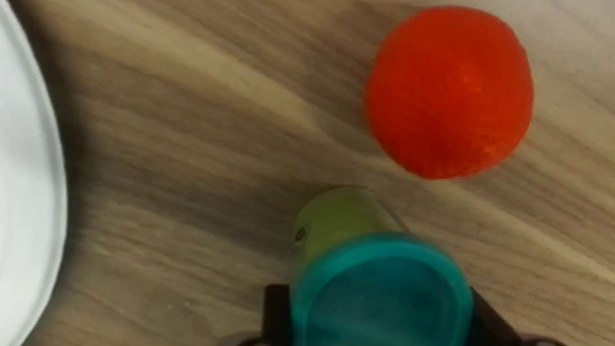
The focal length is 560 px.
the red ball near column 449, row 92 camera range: 128 mm
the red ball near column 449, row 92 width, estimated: 41 mm
